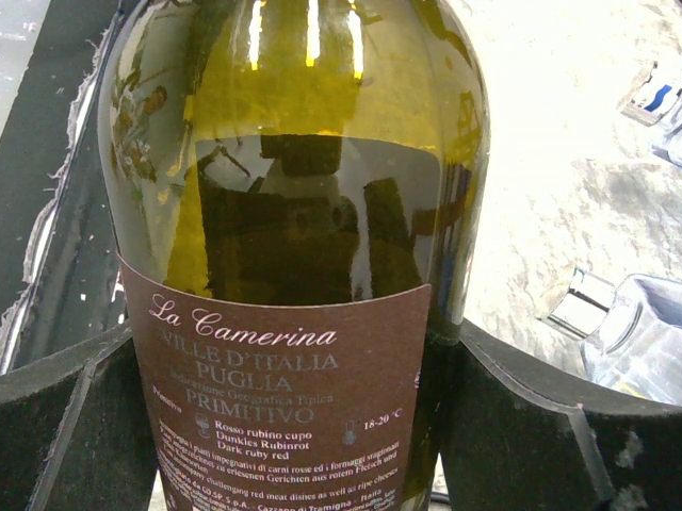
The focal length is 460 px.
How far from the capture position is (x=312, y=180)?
0.066 meters

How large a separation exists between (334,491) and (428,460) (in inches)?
1.23

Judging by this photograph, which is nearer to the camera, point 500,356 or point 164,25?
point 164,25

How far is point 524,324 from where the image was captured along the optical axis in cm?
30.8

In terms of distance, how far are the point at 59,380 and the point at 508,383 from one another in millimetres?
79

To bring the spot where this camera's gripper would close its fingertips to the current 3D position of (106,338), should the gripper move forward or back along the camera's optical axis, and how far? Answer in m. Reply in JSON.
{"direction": "back", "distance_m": 0.043}

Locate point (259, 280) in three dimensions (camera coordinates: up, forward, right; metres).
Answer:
(-0.004, 0.069, -0.012)

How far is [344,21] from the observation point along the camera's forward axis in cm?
6.8

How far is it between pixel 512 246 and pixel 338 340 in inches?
11.08

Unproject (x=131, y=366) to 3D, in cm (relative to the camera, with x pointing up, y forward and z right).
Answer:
(-2.6, 10.4, -4.8)

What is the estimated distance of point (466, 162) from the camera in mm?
81

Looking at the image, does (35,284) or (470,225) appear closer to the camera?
(470,225)

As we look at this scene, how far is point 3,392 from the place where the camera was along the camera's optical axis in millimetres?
73

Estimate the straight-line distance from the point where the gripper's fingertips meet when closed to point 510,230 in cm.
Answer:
22.7

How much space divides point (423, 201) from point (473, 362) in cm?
4.2

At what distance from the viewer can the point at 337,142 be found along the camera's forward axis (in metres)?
0.067

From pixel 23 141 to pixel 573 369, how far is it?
408mm

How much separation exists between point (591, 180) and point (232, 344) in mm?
353

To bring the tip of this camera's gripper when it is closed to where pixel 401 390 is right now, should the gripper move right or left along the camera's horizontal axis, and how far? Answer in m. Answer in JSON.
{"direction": "right", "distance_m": 0.023}

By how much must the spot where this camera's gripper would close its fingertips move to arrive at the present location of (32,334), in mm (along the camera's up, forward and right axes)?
(-31, 128, -179)

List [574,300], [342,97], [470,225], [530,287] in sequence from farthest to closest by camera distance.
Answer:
[530,287]
[574,300]
[470,225]
[342,97]

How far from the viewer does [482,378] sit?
9.4 cm

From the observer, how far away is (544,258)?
326 millimetres

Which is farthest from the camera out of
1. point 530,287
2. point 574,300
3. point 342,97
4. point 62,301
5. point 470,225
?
point 530,287

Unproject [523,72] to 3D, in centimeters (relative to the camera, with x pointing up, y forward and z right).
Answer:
(15.0, 38.3, 14.9)

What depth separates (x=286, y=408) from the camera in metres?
0.076

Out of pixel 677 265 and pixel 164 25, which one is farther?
pixel 677 265
